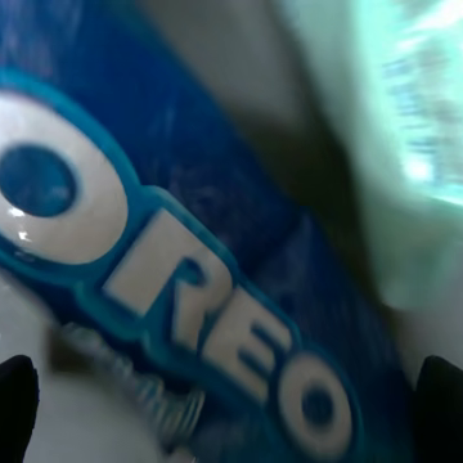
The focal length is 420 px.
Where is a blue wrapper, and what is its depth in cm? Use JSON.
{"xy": [25, 104], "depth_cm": 6.9}
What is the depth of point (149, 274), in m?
0.073
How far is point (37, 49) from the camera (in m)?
0.069
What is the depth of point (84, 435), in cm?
11.0
